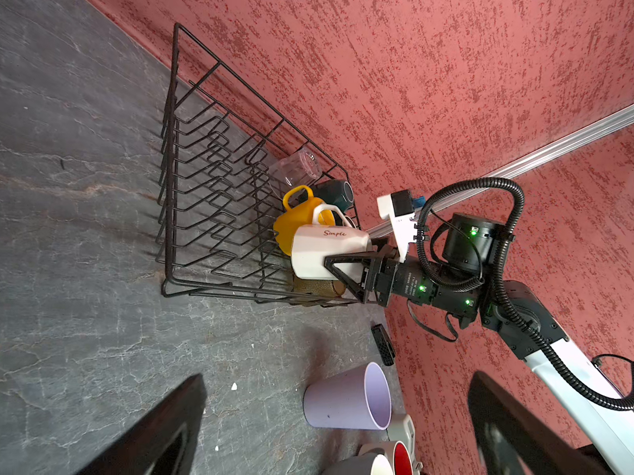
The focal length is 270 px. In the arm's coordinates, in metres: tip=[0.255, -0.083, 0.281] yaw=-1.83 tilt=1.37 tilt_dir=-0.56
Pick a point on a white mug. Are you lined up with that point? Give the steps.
White mug: at (321, 242)
Where the gripper would land if lowered vertically: (41, 454)
Gap right in the image ≈ 0.152 m
Gap up in the image ≈ 0.239 m
Image right, in the arm's axes = (cos(yaw), sin(yaw)) = (cos(-1.83), sin(-1.83)) = (-0.256, -0.967)
Image up, in the arm's axes = (-sin(yaw), cos(yaw)) = (0.967, -0.256)
Move = gap right × image right + gap up × image up = 0.152 × (-0.256, -0.967) + 0.239 × (0.967, -0.256) = (0.192, -0.208) m
Target = tip + move = (0.255, -0.083) + (0.192, -0.208) = (0.447, -0.291) m
Distance to move = √(0.192² + (-0.208)²) = 0.283 m
Lined up (within 0.02 m)? 0.283 ≥ 0.02, so no
